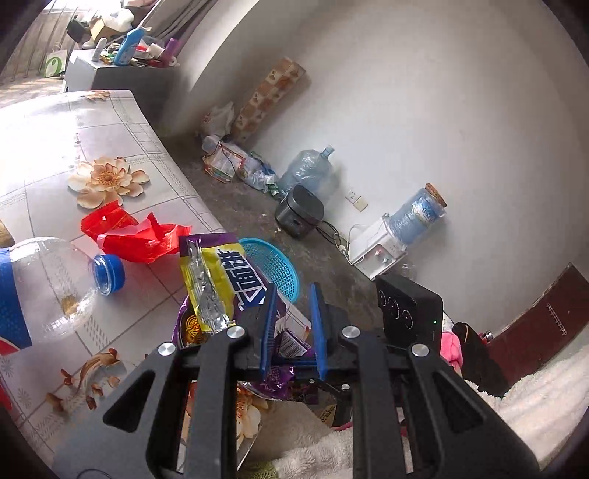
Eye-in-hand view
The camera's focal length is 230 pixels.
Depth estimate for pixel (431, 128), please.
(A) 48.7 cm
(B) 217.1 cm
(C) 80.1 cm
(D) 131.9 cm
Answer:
D
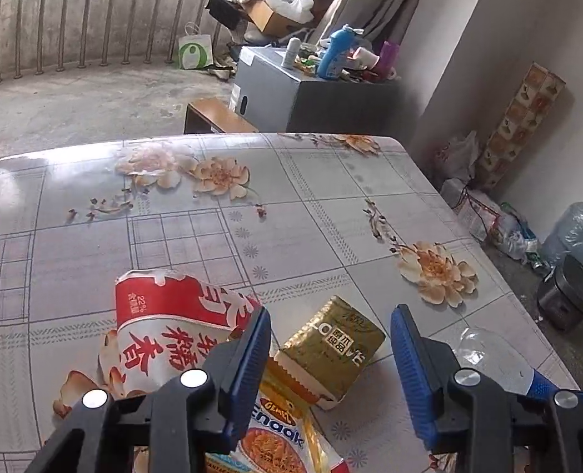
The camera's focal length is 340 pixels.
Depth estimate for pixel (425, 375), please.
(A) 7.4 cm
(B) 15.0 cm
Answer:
A
